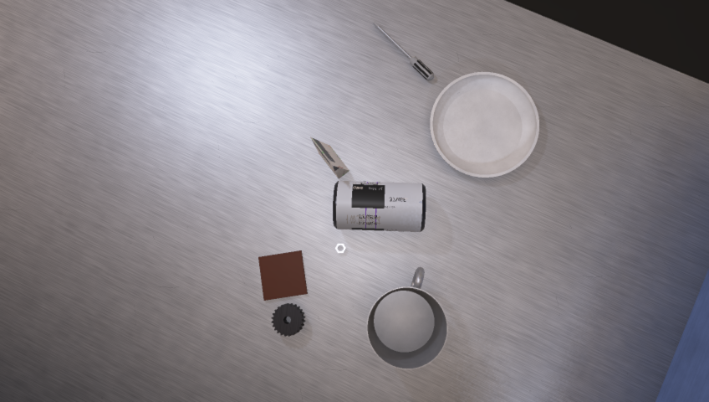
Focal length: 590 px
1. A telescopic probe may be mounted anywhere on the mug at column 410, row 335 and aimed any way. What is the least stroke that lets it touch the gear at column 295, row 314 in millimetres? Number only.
91
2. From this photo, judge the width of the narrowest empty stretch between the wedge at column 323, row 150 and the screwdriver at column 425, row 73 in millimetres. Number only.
165
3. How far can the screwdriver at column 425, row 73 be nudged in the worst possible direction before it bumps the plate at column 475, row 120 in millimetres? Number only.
25
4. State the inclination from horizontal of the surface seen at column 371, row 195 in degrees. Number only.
18
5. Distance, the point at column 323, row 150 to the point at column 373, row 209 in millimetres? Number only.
101
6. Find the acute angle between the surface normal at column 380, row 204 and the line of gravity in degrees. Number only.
4
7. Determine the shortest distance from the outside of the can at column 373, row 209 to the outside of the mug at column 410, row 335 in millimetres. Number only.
50
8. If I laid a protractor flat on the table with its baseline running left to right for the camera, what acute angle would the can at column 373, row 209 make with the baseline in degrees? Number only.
2
